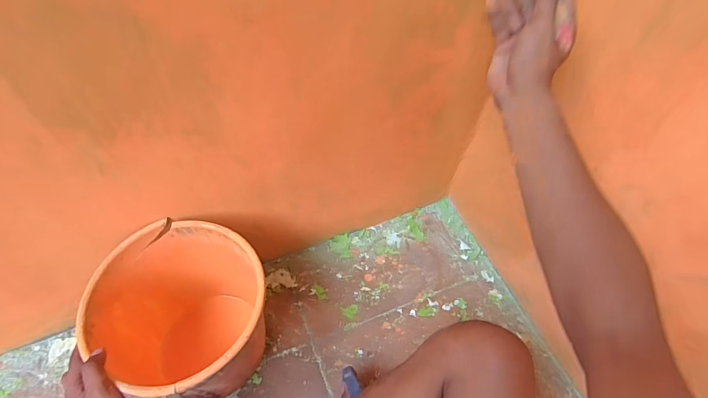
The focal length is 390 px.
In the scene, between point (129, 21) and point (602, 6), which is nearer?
point (129, 21)

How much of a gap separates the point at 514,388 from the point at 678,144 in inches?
12.90

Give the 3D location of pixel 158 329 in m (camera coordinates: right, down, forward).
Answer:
(-0.335, 0.224, 0.658)

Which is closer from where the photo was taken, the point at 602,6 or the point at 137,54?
the point at 137,54

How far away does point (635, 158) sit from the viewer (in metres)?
0.482

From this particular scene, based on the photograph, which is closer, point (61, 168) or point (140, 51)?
point (140, 51)

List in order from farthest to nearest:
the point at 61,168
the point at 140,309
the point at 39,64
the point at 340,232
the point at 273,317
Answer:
the point at 340,232 > the point at 273,317 > the point at 140,309 > the point at 61,168 > the point at 39,64

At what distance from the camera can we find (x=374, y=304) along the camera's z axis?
77.6cm

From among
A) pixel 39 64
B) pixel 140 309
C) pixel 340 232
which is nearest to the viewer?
pixel 39 64

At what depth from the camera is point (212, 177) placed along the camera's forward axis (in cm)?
55.9

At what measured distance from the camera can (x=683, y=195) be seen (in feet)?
1.469

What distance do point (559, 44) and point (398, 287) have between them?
530 mm

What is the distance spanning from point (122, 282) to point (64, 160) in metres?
0.211

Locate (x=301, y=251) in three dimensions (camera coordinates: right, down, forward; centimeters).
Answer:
(-11.4, 11.5, 84.5)

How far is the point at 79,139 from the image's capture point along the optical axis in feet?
1.425

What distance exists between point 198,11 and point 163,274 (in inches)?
17.79

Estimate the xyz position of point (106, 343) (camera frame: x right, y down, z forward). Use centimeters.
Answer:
(-35.8, 21.0, 55.5)

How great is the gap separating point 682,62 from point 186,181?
59.9 centimetres

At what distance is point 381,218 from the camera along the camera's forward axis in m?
0.893

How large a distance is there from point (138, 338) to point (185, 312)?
104 millimetres

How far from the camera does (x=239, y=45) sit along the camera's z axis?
0.423 meters

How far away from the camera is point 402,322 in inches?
29.76

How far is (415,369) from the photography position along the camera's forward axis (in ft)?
1.680
